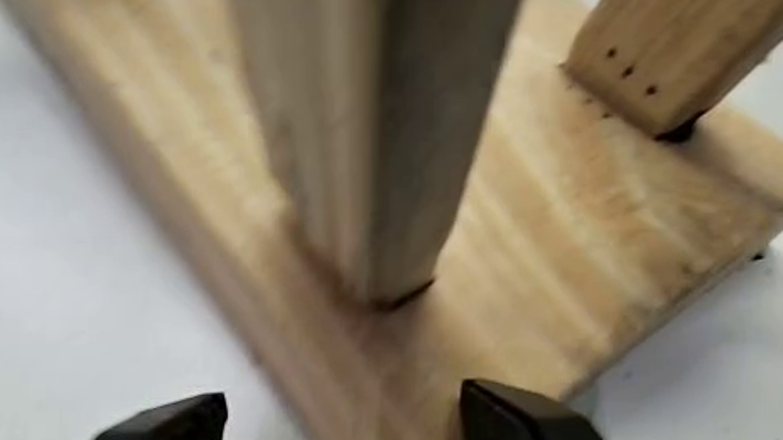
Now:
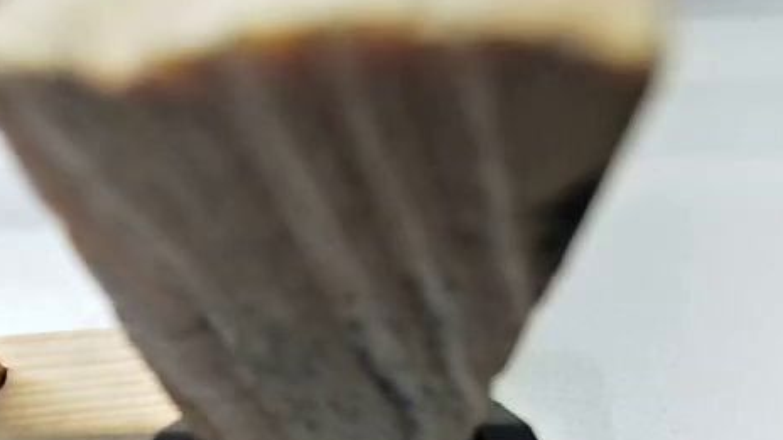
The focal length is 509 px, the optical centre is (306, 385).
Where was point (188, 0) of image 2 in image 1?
out of view
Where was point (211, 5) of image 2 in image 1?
out of view
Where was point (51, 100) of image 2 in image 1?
moved
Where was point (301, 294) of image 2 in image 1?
moved
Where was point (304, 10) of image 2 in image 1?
out of view
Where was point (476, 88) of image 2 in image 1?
moved
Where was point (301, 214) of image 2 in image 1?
moved
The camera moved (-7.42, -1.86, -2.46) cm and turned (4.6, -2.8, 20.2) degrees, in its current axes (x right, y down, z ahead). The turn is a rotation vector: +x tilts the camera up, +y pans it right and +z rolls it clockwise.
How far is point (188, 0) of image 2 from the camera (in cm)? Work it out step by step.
Same point in image 1: out of view, so can't triangulate
Depth by eye ≈ 3.3 cm
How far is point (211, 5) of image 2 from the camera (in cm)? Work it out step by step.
Same point in image 1: out of view, so can't triangulate
Depth by eye ≈ 3.2 cm
